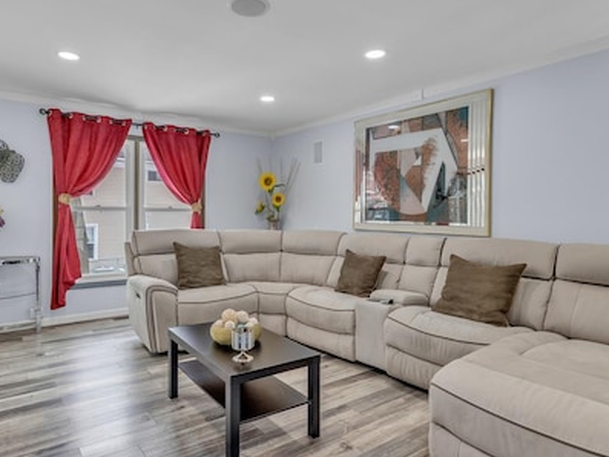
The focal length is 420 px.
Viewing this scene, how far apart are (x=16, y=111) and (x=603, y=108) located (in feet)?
16.6

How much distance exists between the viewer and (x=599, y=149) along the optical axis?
303 cm

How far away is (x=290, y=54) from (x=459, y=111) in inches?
64.5

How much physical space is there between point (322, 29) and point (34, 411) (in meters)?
2.98

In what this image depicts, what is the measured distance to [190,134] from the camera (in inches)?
200

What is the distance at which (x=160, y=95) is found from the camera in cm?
408

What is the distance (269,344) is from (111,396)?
1135mm

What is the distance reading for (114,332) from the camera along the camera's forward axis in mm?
4045

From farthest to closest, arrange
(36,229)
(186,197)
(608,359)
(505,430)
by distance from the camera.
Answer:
(186,197), (36,229), (608,359), (505,430)

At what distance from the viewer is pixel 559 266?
2.91 meters

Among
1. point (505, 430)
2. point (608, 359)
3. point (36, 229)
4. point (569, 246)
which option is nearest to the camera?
point (505, 430)

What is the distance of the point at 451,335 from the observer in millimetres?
2660

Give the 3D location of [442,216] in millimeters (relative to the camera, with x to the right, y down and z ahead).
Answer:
(1256, -111, 3945)

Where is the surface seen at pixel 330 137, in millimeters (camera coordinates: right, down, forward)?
(298, -1117, 5086)

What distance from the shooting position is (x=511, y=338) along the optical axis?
2479mm

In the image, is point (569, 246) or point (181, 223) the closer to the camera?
point (569, 246)

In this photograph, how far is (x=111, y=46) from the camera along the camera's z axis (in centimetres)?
288

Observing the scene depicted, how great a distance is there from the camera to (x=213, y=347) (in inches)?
94.1

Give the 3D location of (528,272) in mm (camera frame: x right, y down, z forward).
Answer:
(1533, 298, 3006)

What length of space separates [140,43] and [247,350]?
222cm

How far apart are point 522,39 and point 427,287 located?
1928 millimetres

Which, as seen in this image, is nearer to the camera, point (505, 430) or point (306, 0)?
point (505, 430)

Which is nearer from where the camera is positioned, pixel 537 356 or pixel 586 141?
pixel 537 356
